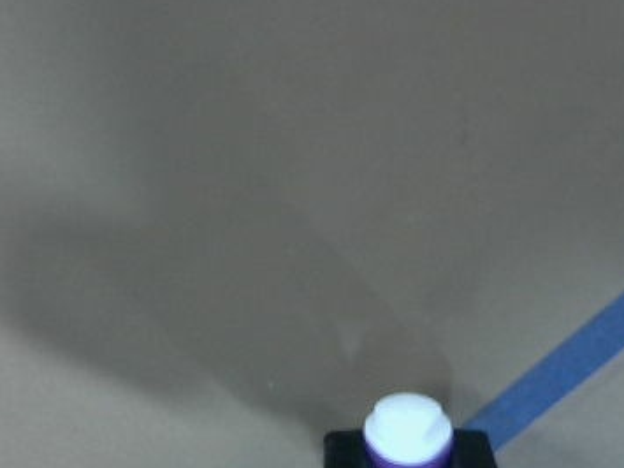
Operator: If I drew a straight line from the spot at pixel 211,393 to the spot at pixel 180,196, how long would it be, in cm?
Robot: ~4 centimeters.
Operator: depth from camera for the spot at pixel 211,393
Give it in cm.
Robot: ~16 centimeters.
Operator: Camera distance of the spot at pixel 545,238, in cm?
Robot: ~15 centimeters.
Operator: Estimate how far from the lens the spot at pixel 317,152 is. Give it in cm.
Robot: ~15 centimeters.
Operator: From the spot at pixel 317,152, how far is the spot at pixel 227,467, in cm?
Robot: ~7 centimeters.
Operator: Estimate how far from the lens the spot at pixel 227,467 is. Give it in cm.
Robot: ~17 centimeters.
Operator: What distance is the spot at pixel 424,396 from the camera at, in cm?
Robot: ~17 centimeters.
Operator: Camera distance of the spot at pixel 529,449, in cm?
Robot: ~17 centimeters.
